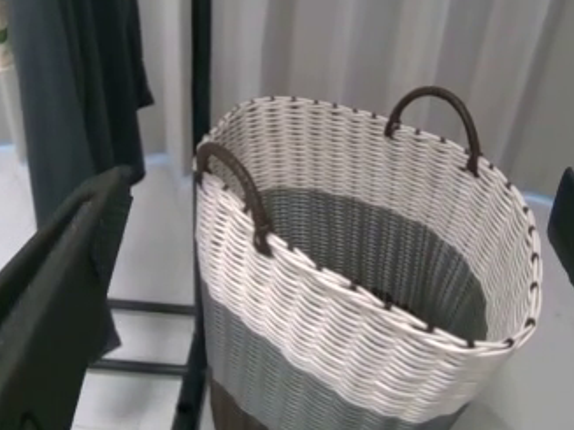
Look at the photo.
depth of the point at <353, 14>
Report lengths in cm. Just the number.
130.1
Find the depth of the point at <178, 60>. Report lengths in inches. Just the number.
53.5
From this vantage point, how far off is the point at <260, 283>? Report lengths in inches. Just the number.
24.2
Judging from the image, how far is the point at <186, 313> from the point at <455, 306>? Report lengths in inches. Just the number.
20.2
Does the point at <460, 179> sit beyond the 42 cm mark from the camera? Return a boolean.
true
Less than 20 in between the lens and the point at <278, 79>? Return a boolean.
false
